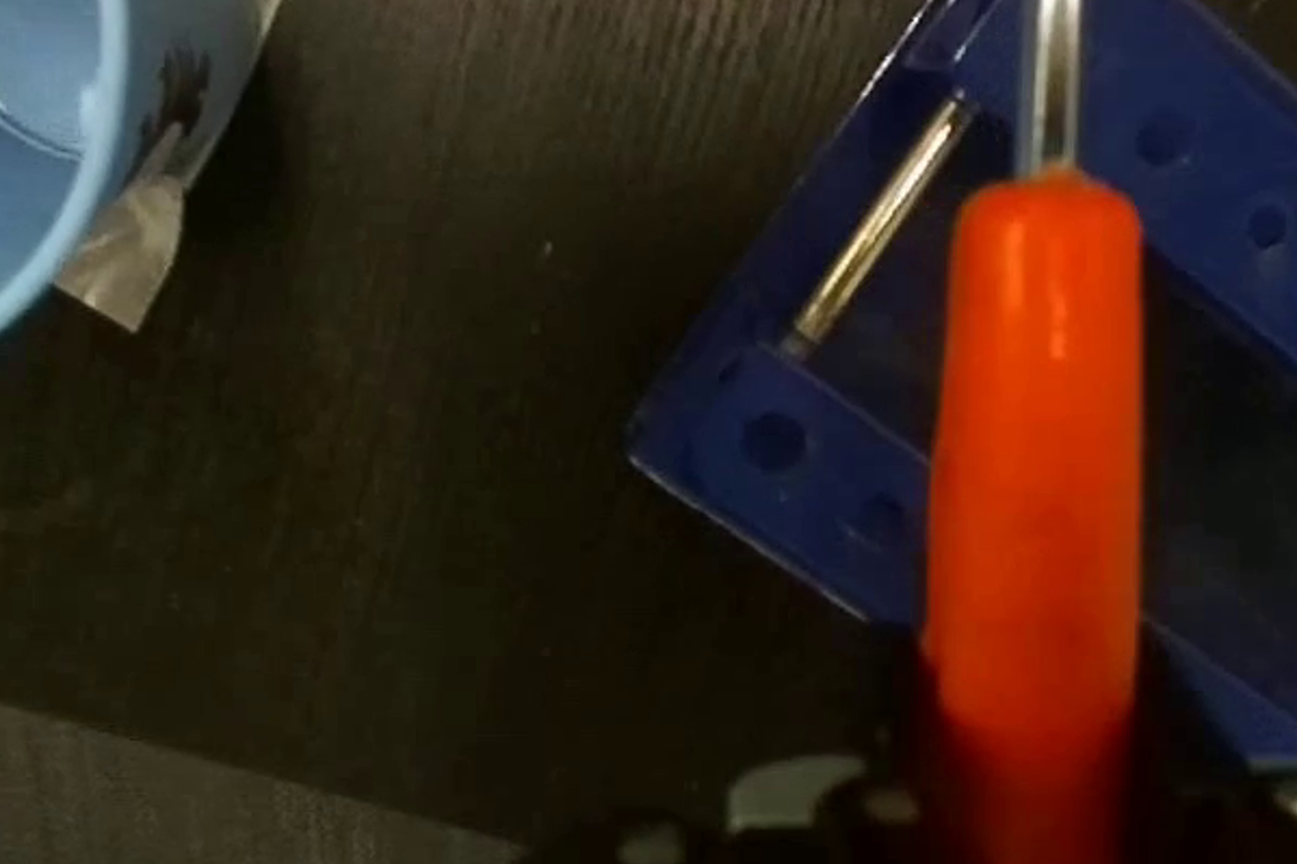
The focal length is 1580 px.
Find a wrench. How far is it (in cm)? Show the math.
Position in the image: (1042, 414)
Edge pixels: (932, 461), (1144, 467)
Span in pixels = sqrt((1144 - 932)^2 + (467 - 461)^2) = 212 px
True span: about 2.1 cm
Distance = focal length * true span / span in pixels = 1580 * 2.1 / 212 = 15.7 cm
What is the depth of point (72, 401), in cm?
32.0
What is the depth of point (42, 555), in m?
0.33
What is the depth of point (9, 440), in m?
0.32
